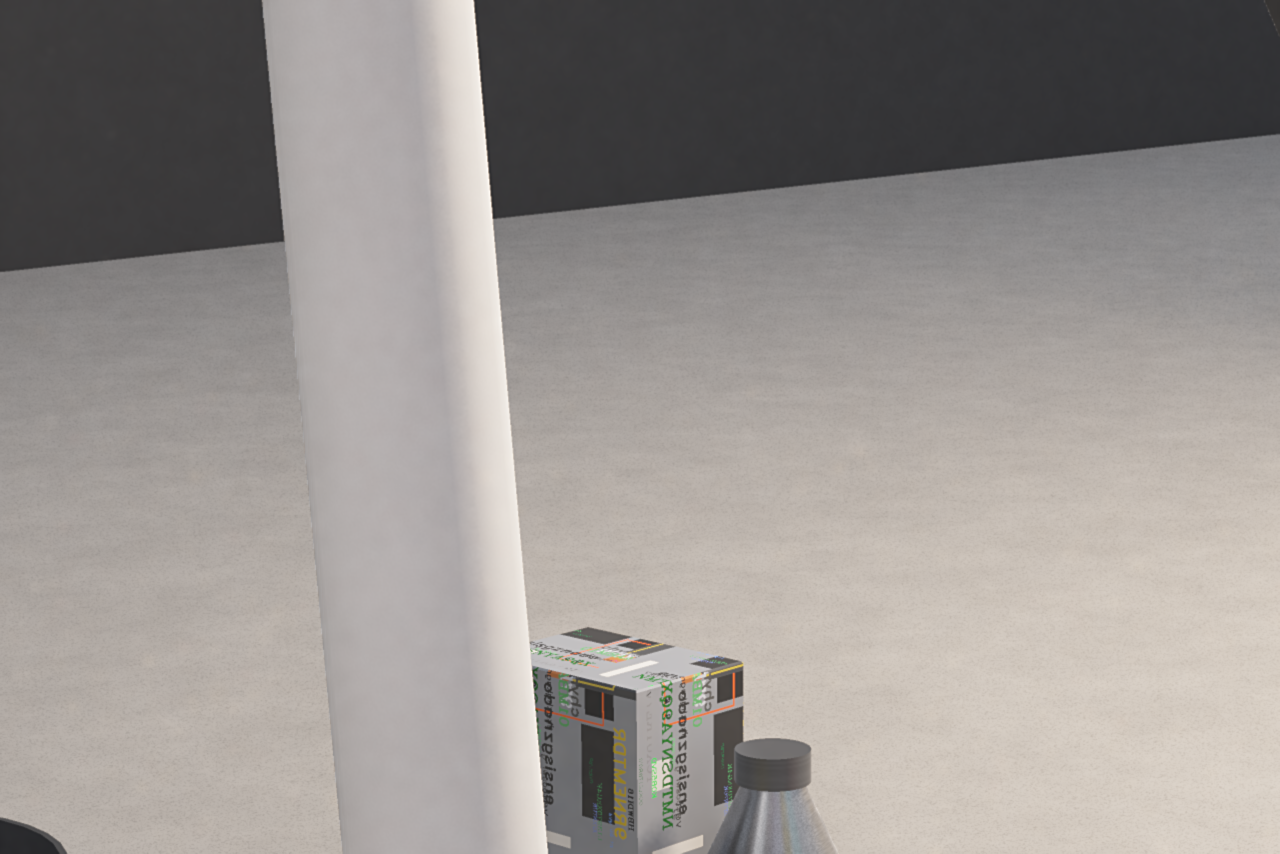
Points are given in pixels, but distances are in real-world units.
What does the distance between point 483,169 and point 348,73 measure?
47 millimetres

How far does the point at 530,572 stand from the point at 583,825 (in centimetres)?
94.4

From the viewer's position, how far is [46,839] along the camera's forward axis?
1.279m

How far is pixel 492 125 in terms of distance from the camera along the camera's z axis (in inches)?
170.46

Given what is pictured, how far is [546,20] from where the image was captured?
4.373 meters

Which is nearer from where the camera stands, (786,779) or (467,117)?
(467,117)

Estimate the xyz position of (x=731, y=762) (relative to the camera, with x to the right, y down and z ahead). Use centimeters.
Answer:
(3.7, 13.5, 125.3)

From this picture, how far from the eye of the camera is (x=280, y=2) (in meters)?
0.799

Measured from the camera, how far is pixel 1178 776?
5.516ft

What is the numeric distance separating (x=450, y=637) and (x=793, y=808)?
0.429m

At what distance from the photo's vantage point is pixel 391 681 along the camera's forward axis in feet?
2.650

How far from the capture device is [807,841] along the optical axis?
3.968 ft

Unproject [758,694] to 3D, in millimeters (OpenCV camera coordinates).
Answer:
(70, 159, 1854)

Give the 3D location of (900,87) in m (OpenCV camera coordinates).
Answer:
(0.408, -0.531, 4.889)

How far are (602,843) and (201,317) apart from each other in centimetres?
226.0

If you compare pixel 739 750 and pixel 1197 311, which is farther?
pixel 1197 311

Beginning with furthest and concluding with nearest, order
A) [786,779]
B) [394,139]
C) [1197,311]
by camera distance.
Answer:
[1197,311] > [786,779] > [394,139]

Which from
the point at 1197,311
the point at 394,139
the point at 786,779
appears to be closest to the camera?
the point at 394,139

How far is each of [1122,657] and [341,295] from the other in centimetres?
120.7

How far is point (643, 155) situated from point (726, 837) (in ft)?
11.029

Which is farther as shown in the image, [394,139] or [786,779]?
[786,779]

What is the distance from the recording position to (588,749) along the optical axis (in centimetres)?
122.9

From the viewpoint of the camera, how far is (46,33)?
3825 millimetres
